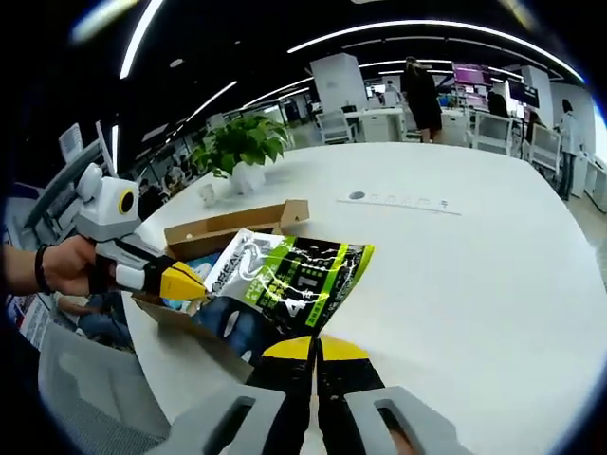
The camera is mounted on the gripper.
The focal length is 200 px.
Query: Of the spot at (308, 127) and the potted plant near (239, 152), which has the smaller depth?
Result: the potted plant near (239, 152)
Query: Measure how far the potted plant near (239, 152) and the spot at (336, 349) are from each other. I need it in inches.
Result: 26.5 inches
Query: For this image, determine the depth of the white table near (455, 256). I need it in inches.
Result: 10.1 inches
